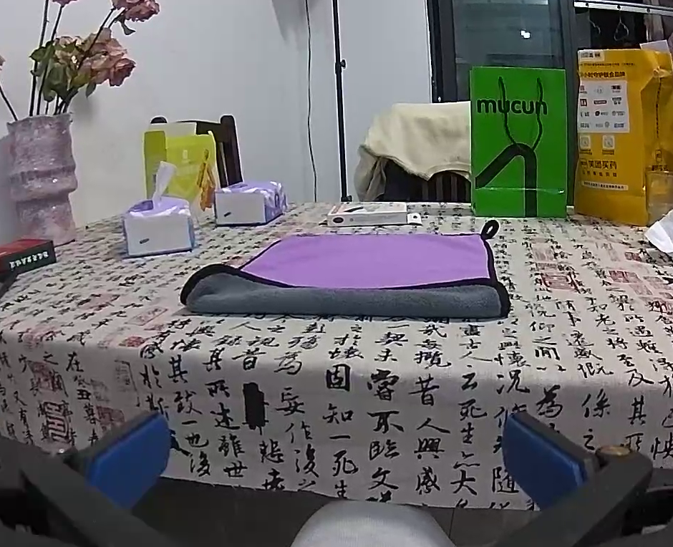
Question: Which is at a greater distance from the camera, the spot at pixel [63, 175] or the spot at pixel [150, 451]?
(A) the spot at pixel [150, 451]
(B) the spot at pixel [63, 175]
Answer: (B)

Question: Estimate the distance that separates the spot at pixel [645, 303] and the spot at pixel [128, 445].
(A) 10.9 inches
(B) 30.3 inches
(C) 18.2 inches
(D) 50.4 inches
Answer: (C)

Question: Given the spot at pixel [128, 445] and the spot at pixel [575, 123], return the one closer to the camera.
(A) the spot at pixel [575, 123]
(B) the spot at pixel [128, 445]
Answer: (B)

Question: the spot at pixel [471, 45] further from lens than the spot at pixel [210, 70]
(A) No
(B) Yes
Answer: (B)

